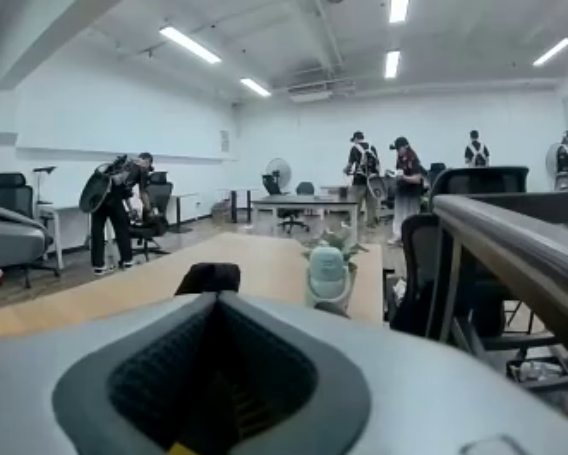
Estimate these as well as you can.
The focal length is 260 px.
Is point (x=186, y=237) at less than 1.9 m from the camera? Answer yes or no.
No.
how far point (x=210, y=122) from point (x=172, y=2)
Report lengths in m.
3.01 m.
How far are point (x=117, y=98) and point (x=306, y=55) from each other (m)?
3.78 m.
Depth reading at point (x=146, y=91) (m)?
3.54 m.
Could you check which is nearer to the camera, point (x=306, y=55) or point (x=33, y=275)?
Point (x=33, y=275).
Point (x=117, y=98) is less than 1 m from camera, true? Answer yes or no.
No.
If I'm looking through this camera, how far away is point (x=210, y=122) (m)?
5.25 m.
